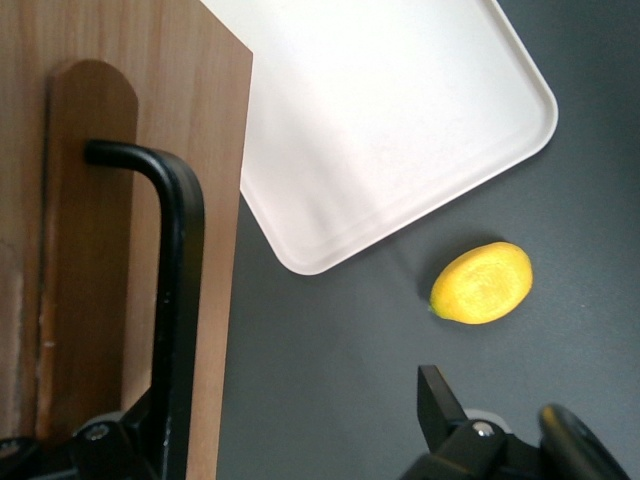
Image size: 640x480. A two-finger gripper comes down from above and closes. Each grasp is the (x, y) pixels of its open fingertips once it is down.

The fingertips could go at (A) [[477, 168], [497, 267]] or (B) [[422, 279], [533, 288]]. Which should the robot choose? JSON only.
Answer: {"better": "B", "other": "finger_hits_object"}

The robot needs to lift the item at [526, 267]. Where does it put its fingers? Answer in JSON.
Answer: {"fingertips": [[455, 235], [498, 325]]}

